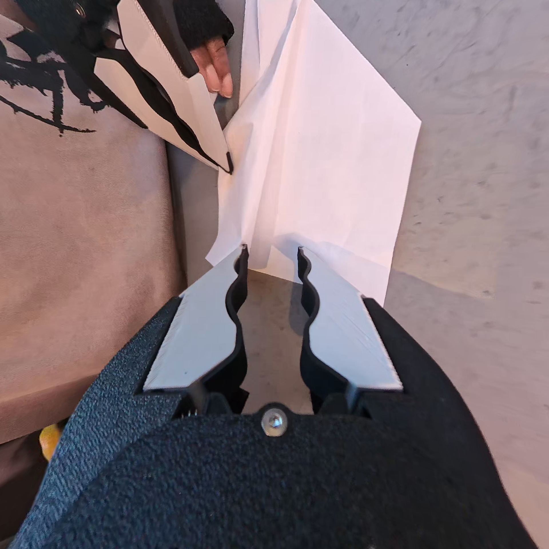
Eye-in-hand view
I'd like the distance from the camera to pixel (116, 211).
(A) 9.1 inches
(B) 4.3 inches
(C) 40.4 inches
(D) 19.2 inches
A
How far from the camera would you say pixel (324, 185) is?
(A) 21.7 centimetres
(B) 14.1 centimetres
B
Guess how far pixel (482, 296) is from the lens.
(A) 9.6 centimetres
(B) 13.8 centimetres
A
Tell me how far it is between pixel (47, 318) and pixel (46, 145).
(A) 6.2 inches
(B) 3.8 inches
A
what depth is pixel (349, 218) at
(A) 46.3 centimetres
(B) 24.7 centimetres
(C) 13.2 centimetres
C
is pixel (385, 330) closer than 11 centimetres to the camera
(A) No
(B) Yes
B
